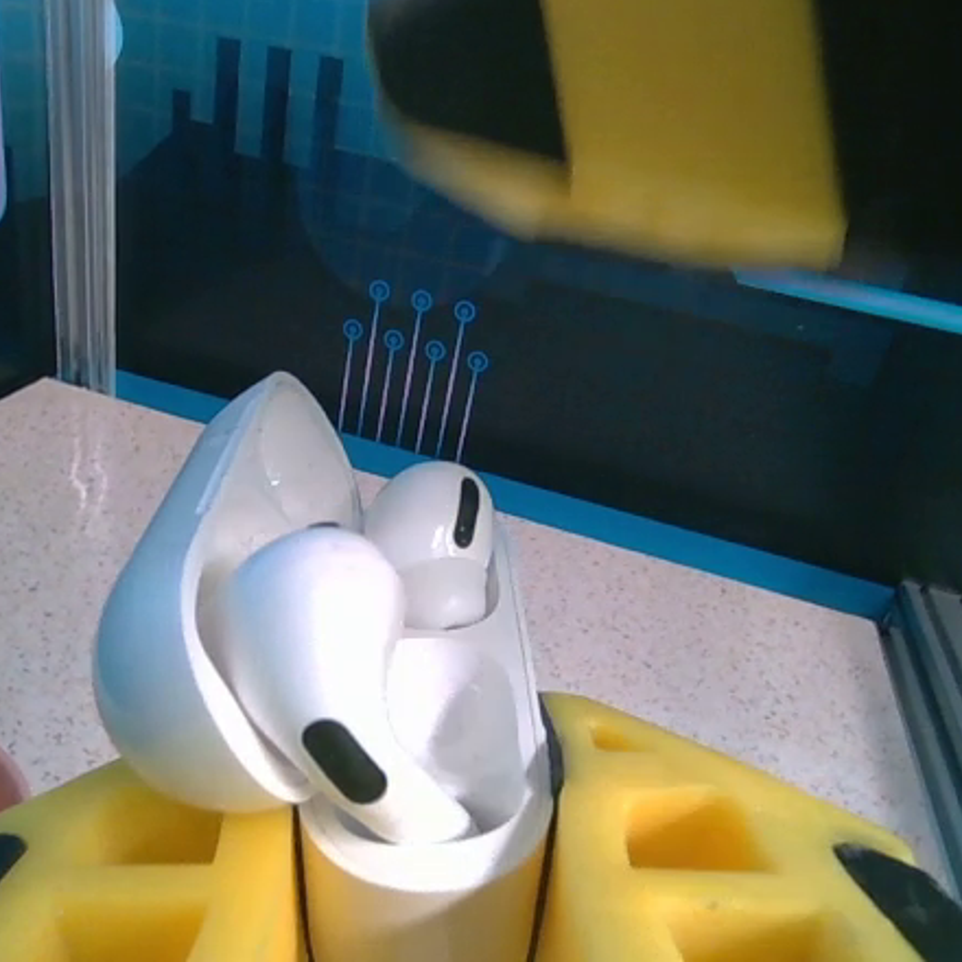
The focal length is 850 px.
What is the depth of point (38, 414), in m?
0.698
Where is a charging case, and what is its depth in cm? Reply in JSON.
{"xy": [265, 475], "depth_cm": 8.2}
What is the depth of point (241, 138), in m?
0.686
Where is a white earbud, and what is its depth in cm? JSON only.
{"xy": [313, 606], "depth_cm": 6.1}
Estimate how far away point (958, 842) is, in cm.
44.5
